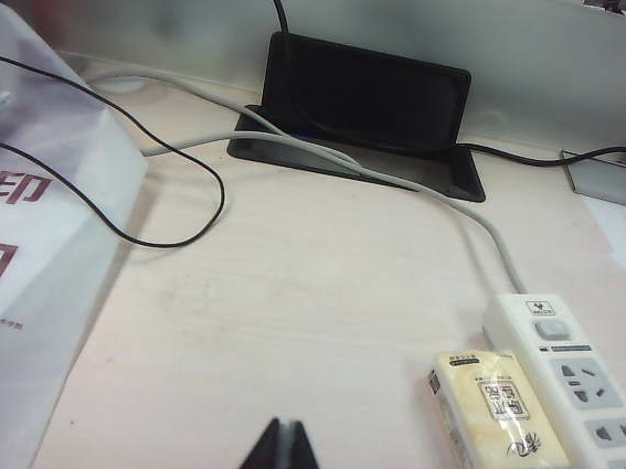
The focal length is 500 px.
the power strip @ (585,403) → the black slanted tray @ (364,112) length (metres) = 0.37
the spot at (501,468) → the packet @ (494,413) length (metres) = 0.03
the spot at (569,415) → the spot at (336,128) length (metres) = 0.37
